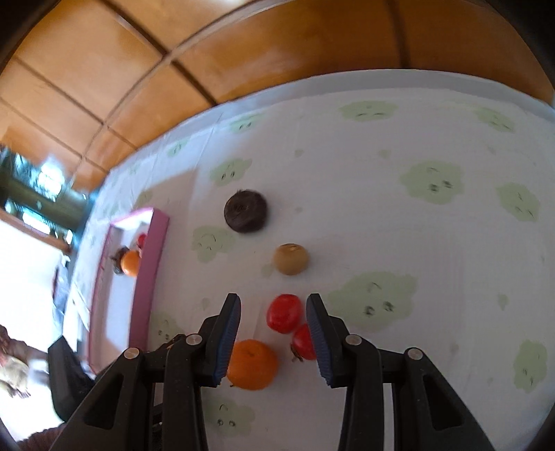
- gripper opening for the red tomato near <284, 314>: 25 mm
